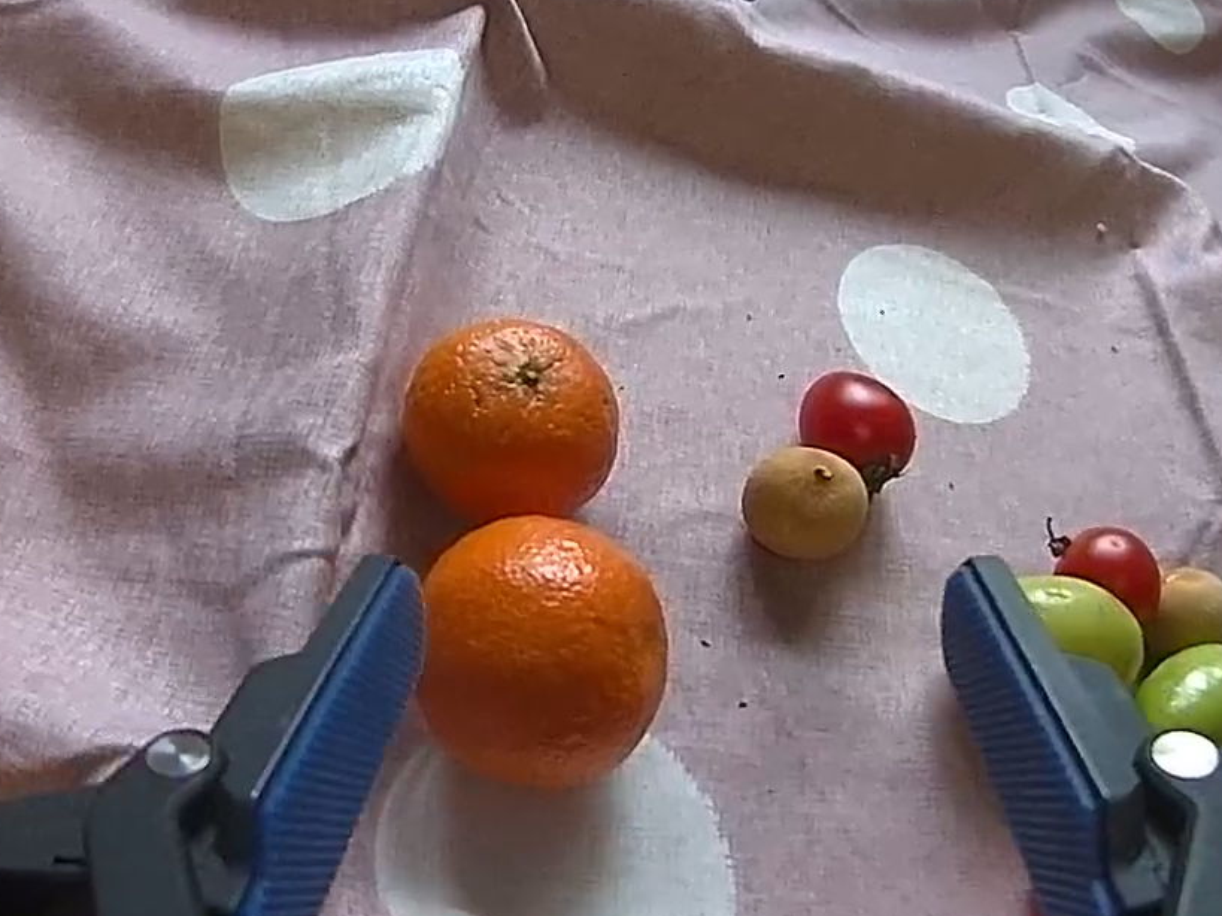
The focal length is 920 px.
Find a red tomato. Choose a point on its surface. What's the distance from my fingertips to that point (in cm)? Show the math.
Where the fingertips would meet: at (695, 576), depth ~ 13.1 cm
Red tomato: at (855, 415), depth ~ 21.2 cm
Forward = object depth - fingertip depth = 21.2 - 13.1 = 8.1 cm
Right of the fingertips ~ 3.7 cm
Down from the fingertips ~ -1.7 cm
Distance = sqrt(forward**2 + right**2 + down**2) = sqrt(8.1**2 + 3.7**2 + (-1.7)**2) = 9.1 cm
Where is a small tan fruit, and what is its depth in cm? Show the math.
Pixel: (803, 504)
Edge pixels: (742, 492), (867, 519)
Apparent size = sqrt((867 - 742)**2 + (519 - 492)**2) = 128 px
Physical size ~ 2.8 cm
Distance from the camera = focal length * physical size / apparent size = 920 * 2.8 / 128 = 20.1 cm
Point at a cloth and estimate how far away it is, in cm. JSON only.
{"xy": [99, 258], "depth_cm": 18.2}
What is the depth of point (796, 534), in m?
0.193
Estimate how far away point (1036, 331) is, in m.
0.292
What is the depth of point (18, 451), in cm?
15.5
